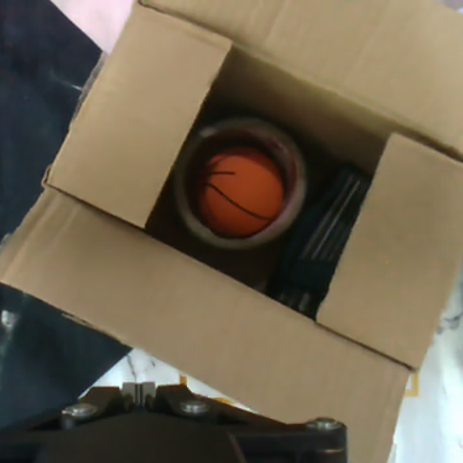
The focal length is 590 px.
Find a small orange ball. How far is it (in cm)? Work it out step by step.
Pixel: (241, 190)
Endpoints: (196, 204), (282, 180)
Size in the image = sqrt((282 - 196)^2 + (204 - 180)^2) = 89 px
Real size: about 5.8 cm
Distance = focal length * real size / size in the image = 590 * 5.8 / 89 = 38.4 cm
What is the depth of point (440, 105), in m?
0.289
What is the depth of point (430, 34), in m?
0.278
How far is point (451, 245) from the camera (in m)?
0.295
